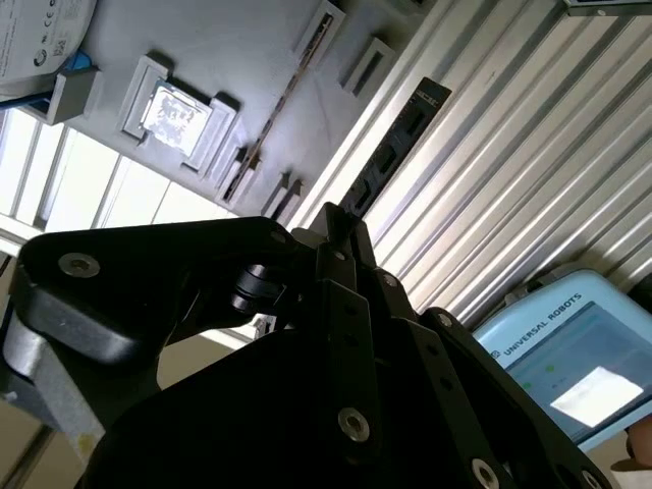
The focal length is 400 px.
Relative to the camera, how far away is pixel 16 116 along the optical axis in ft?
0.910

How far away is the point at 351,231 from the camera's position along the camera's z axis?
138 millimetres

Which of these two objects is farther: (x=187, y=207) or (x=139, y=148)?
(x=187, y=207)

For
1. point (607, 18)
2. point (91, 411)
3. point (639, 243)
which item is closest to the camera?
point (91, 411)

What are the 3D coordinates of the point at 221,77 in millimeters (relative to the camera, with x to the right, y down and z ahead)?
(-68, -109, 263)

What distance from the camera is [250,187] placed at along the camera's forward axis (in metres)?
0.301

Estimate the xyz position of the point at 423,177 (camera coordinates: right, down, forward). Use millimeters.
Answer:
(75, -50, 308)

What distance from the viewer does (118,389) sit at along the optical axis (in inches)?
2.65

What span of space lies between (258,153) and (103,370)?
0.776 ft

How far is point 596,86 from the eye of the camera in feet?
0.912

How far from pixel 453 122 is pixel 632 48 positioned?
0.123 metres

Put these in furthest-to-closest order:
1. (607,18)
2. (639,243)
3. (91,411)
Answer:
(639,243) > (607,18) > (91,411)

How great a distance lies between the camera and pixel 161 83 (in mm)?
254

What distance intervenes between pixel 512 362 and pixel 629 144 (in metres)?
0.201

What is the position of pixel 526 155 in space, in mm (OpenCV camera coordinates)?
(151, -66, 301)

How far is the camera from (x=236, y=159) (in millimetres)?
286

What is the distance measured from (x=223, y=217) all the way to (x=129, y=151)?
0.081 metres

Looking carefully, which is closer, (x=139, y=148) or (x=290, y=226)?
(x=139, y=148)

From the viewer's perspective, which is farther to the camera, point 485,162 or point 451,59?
point 485,162

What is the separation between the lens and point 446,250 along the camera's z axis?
13.40 inches

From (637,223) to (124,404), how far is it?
40.2 cm

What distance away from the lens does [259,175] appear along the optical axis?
29.7 centimetres

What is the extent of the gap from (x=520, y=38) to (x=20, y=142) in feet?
1.157
